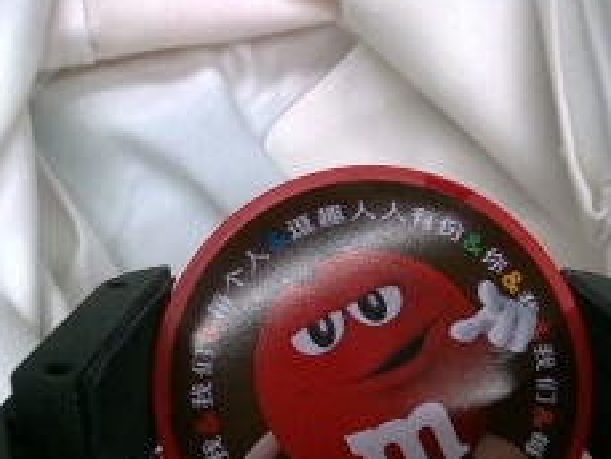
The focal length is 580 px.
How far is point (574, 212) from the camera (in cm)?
19.5
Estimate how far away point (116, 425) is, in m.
0.075
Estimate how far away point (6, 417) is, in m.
0.070
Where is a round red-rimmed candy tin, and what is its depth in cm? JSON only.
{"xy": [374, 382], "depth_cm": 8.1}
